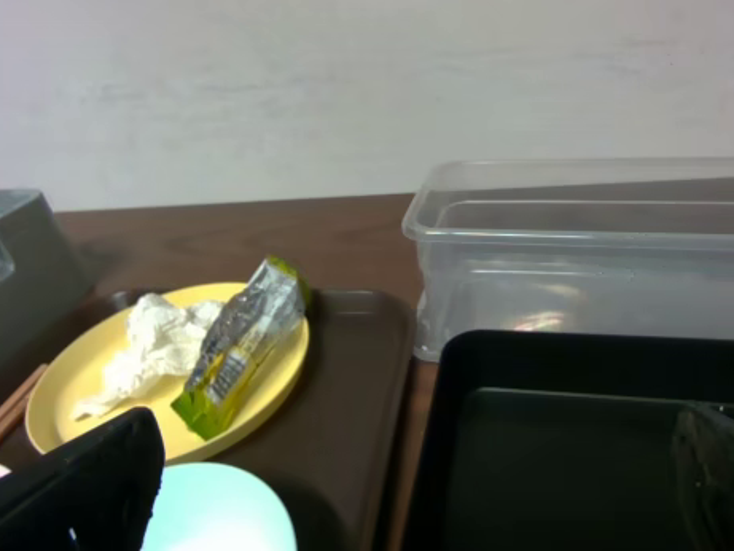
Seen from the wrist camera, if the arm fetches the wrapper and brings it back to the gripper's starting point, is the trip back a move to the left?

no

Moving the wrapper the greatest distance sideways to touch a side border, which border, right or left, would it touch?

right

